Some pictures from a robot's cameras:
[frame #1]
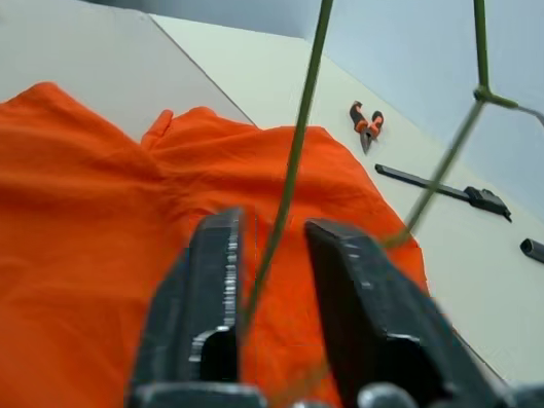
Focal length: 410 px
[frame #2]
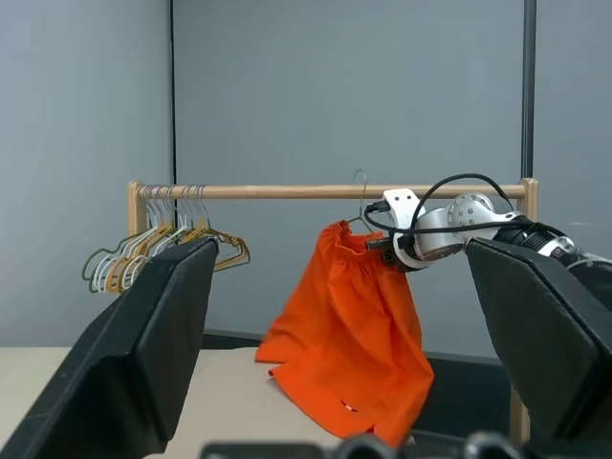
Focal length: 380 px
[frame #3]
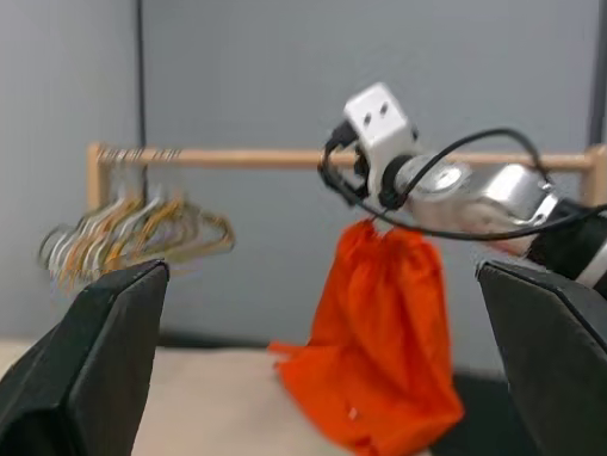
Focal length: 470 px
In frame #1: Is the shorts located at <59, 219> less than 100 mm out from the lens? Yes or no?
no
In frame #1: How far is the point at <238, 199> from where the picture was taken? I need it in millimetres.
The point at <238, 199> sits about 324 mm away.
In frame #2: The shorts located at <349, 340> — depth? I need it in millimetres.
The shorts located at <349, 340> sits about 579 mm away.
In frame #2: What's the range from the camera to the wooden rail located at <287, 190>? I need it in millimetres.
The depth is 745 mm.
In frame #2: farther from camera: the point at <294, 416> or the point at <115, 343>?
Looks like the point at <294, 416>.
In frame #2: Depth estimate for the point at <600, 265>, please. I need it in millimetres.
Somewhere near 293 mm.
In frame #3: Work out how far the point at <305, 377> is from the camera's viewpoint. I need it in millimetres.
Roughly 603 mm from the viewpoint.
